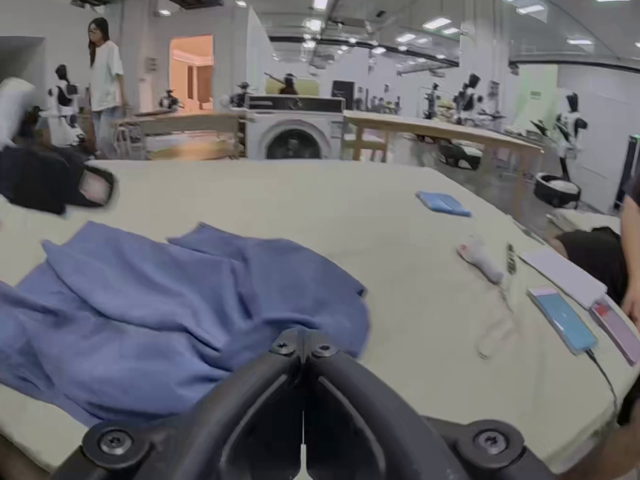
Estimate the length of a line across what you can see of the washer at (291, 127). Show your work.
Real size ≈ 59.2 cm
Edge pixels: (245, 127), (343, 127)
Size in the image = 343 - 245 = 98 px
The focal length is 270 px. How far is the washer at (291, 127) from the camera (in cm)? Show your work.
Depth = focal length * real size / size in the image = 270 * 59.2 / 98 = 163.1 cm
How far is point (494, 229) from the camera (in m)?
0.599
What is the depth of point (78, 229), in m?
0.493
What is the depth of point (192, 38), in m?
5.300
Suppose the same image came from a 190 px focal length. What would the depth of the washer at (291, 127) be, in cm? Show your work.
Depth = focal length * real size / size in the image = 190 * 59.2 / 98 = 114.8 cm
